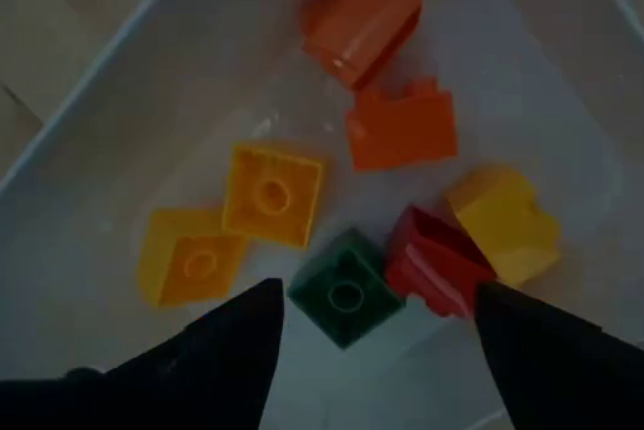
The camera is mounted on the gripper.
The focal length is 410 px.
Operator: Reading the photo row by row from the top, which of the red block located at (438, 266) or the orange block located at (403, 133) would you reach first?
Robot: The orange block
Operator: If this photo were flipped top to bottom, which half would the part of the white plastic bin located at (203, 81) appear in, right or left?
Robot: Left
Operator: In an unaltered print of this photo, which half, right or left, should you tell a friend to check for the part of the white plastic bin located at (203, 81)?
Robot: Left
